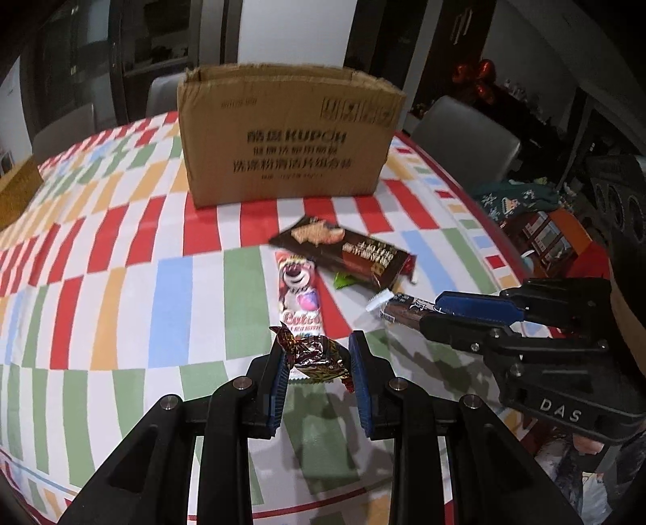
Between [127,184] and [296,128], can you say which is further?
[127,184]

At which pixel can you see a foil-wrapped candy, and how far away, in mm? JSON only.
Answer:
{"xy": [315, 358], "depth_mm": 109}

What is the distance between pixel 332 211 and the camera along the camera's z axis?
0.976 feet

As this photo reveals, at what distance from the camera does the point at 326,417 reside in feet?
0.530

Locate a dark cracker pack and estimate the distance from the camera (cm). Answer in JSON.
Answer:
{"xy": [347, 253], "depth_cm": 21.7}

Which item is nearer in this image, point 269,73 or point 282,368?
point 282,368

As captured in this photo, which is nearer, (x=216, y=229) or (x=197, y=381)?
(x=197, y=381)

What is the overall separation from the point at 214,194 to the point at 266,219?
6.9cm

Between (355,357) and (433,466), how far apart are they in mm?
62

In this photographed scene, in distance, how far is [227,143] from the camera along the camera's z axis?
21.0cm

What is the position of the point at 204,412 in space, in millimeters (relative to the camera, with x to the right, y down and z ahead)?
(-39, 47, 69)

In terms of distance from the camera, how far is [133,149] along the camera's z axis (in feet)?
1.177

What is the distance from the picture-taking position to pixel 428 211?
0.335 meters

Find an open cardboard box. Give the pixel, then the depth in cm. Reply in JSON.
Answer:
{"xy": [287, 137], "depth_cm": 22.5}

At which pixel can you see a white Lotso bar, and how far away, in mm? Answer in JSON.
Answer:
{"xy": [299, 291], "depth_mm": 210}

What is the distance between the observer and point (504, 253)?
1.032ft

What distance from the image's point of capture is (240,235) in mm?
254

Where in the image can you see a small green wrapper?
[345, 279]

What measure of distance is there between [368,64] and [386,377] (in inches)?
153.72

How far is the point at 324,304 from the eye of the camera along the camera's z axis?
0.723ft

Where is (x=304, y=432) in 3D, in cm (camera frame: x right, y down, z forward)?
(-1.1, 11.4, 15.3)

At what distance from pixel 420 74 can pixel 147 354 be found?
2867 mm
